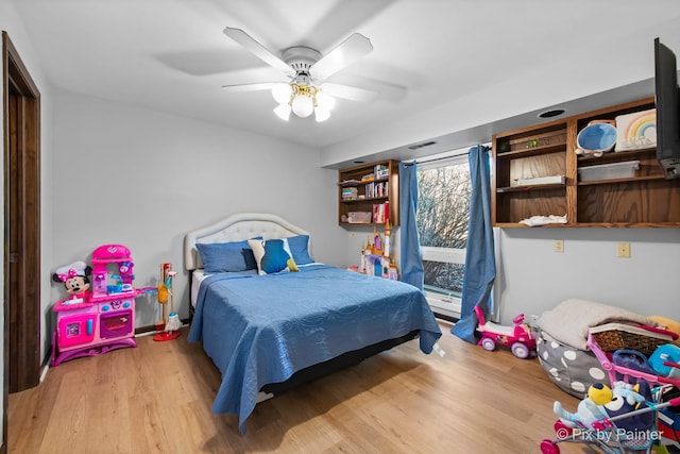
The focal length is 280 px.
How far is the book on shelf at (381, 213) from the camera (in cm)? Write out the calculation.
Endpoints: (383, 202), (383, 224)
Real size ≈ 30.2 cm
Apparent size = 224 - 202 = 22 px
Distance = focal length * real size / apparent size = 280 * 30.2 / 22 = 384.4 cm
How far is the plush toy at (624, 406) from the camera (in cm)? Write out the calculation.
Endpoints: (605, 411), (655, 411)
Real size ≈ 24.4 cm
Apparent size = 655 - 605 = 50 px
Distance = focal length * real size / apparent size = 280 * 24.4 / 50 = 136.6 cm
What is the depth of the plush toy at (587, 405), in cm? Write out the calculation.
Endpoints: (556, 415), (612, 391)
Real size ≈ 30.8 cm
Apparent size = sqrt((612 - 556)^2 + (415 - 391)^2) = 61 px
Distance = focal length * real size / apparent size = 280 * 30.8 / 61 = 141.4 cm
